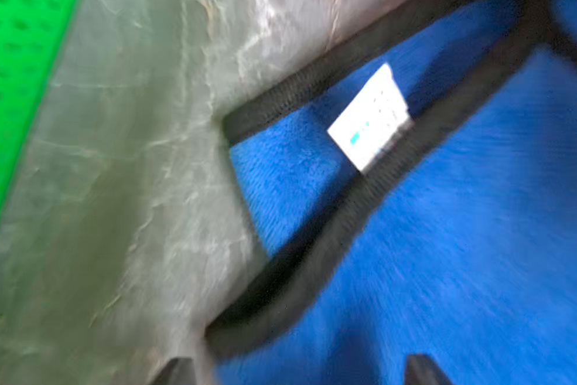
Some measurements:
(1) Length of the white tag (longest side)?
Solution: 1.0 in.
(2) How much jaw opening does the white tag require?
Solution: 0.6 in.
